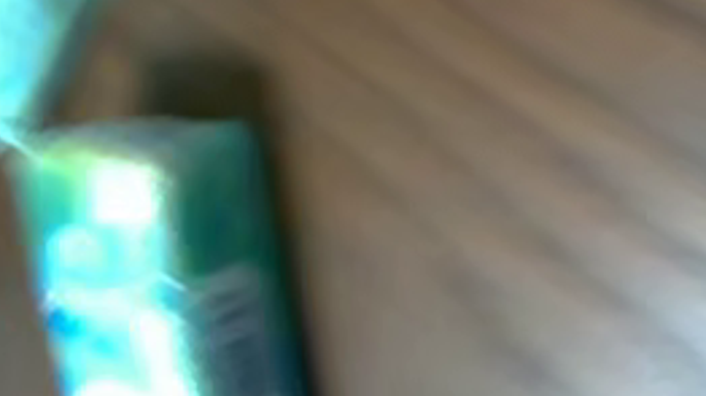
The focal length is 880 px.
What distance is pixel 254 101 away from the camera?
174 mm

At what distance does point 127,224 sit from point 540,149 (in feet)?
0.267

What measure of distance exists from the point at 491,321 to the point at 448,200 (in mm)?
21

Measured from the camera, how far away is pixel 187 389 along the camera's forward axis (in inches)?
6.70

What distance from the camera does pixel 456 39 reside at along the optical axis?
0.435 ft

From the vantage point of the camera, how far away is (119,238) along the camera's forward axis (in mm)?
172

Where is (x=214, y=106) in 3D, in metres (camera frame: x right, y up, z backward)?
(-0.027, 0.018, -0.185)

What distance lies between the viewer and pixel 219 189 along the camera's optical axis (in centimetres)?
17.1

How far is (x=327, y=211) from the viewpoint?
166 millimetres

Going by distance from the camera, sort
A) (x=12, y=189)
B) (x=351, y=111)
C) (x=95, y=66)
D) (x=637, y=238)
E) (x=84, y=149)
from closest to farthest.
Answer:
1. (x=637, y=238)
2. (x=351, y=111)
3. (x=84, y=149)
4. (x=95, y=66)
5. (x=12, y=189)

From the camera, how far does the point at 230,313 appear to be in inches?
6.81

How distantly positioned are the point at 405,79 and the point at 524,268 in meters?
0.036

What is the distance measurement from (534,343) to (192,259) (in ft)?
0.220

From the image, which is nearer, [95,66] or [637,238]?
[637,238]

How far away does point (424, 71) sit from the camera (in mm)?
139

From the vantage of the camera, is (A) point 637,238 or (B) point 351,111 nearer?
(A) point 637,238

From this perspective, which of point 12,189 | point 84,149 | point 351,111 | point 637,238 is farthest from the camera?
point 12,189

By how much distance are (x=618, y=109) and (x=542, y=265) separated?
28mm

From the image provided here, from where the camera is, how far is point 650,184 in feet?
0.371

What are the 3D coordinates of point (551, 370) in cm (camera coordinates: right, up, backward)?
(3.1, -2.7, -13.4)

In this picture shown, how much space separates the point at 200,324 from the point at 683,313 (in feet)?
0.300

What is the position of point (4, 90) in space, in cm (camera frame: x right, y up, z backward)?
(-7.8, 2.4, -21.4)

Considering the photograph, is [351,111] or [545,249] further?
[351,111]
